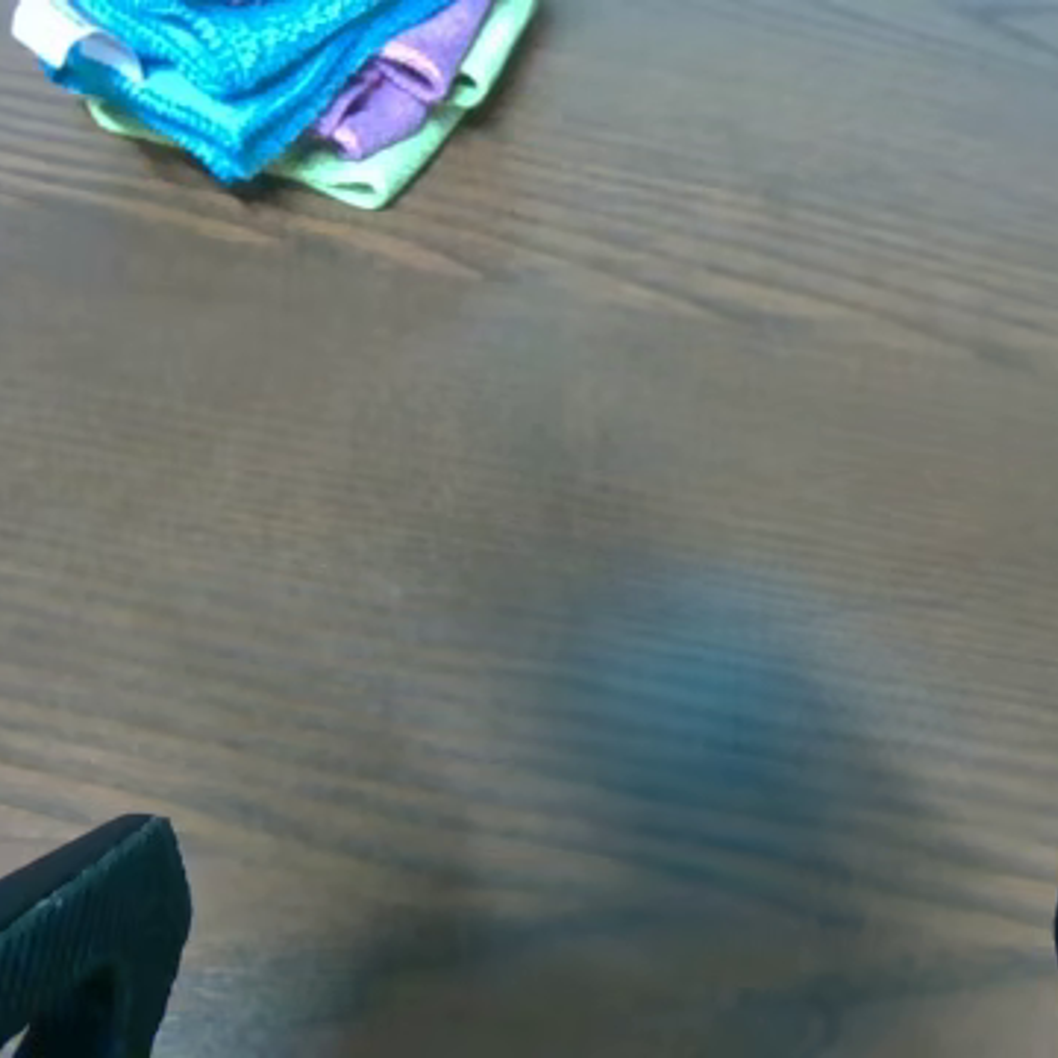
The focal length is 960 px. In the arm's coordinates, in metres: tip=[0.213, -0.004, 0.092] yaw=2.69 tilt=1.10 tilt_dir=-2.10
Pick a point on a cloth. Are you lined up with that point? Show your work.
Cloth: pixel (239, 127)
Spot straight below the gripper: (523, 1036)
Error right in the picture ≈ -0.094 m
Error up in the picture ≈ 0.215 m
Picture right, in the arm's axes = (cos(yaw), sin(yaw)) = (cos(2.69), sin(2.69)) = (-0.900, 0.436)
Picture up, in the arm's axes = (-sin(yaw), cos(yaw)) = (-0.436, -0.900)
Move = error right * picture right + error up * picture up = -0.094 * (-0.900, 0.436) + 0.215 * (-0.436, -0.900) = (-0.009, -0.234) m
Goal = tip + move = (0.213, -0.004) + (-0.009, -0.234) = (0.204, -0.238) m
Length of the move = sqrt((-0.009)^2 + (-0.234)^2) = 0.234 m
Lined up (within 0.02 m)? 0.234 >= 0.02, so no
